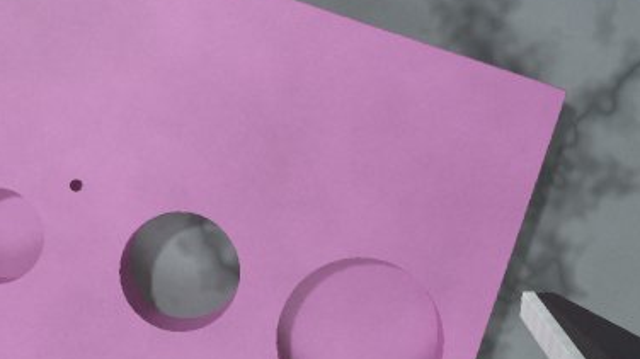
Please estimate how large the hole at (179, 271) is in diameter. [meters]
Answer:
0.04
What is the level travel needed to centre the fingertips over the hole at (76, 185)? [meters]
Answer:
0.06
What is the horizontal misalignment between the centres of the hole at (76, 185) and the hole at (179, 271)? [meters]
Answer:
0.04
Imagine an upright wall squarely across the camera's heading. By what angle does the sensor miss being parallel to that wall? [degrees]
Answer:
84
